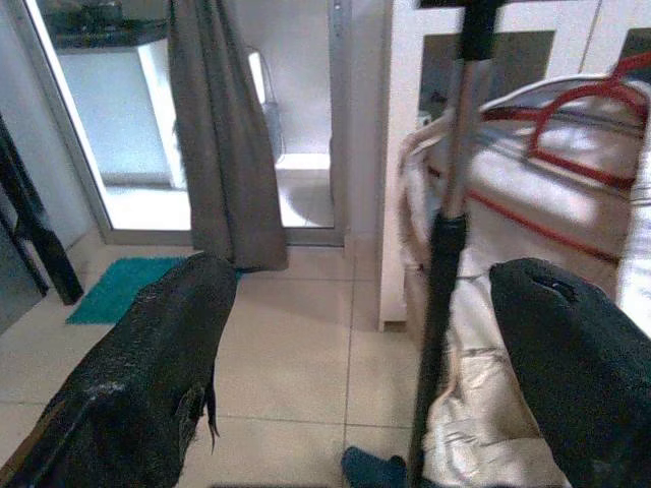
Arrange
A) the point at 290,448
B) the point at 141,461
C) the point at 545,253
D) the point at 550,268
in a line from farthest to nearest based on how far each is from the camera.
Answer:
the point at 290,448 → the point at 545,253 → the point at 550,268 → the point at 141,461

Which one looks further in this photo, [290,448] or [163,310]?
[290,448]

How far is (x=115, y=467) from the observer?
0.199 feet

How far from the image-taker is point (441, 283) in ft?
1.174

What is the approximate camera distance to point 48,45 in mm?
1322

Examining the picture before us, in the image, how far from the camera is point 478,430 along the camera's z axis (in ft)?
1.245

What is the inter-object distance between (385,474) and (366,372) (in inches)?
11.61

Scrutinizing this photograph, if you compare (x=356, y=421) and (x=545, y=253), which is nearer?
(x=545, y=253)

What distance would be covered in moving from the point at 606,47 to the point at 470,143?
70.3cm

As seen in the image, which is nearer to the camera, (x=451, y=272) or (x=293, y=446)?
(x=451, y=272)

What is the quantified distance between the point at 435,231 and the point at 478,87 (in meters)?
0.113

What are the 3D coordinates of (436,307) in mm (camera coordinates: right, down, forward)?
(97, 55, 378)

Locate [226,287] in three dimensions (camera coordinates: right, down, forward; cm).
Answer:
(-2.4, 0.9, 9.6)

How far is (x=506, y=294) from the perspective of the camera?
9.2cm

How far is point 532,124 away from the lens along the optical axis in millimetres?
326

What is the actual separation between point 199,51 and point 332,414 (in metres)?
0.984

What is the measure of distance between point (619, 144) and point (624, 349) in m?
0.281

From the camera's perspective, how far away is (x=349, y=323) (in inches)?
49.67

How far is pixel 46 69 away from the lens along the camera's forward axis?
1332 millimetres

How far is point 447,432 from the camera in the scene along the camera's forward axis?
15.37 inches

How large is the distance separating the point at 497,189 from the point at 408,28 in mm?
549

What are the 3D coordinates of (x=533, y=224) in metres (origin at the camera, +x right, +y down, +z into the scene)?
(0.169, -0.019, 0.346)

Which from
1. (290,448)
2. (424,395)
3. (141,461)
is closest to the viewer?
(141,461)
